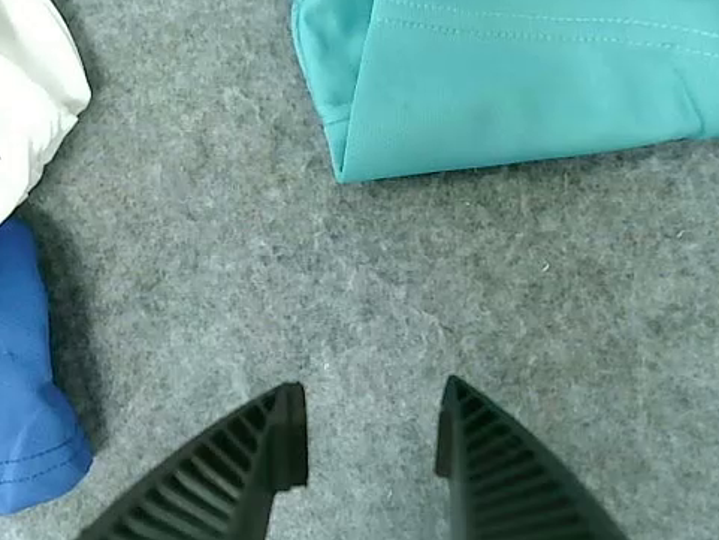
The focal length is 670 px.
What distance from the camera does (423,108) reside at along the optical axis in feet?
0.757

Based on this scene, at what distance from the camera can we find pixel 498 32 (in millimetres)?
236

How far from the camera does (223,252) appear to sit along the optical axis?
25.2cm

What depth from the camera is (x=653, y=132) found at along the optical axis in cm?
23.7

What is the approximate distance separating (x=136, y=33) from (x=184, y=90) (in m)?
0.029

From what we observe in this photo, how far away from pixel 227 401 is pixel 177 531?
163 mm

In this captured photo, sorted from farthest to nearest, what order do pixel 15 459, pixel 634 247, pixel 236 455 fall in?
pixel 634 247 > pixel 15 459 > pixel 236 455

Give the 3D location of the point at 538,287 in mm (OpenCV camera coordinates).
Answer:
(65, 7, 246)

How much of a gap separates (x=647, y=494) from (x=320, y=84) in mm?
186

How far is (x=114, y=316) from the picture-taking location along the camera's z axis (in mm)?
254

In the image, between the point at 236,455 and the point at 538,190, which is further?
the point at 538,190

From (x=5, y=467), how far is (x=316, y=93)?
0.164 m

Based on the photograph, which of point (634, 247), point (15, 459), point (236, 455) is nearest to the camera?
point (236, 455)

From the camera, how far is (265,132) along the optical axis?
0.251 meters

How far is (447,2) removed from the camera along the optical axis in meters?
0.236

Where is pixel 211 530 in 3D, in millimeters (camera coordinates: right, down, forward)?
(-20, 35, 90)

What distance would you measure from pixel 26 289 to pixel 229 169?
3.23 inches

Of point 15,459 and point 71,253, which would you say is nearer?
point 15,459

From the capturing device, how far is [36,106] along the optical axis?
0.230m

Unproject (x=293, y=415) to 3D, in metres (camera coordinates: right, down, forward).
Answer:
(-0.012, 0.027, 0.123)

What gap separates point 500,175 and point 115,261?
147 mm

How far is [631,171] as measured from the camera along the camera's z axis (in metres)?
0.245

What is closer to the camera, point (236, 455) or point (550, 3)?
point (236, 455)
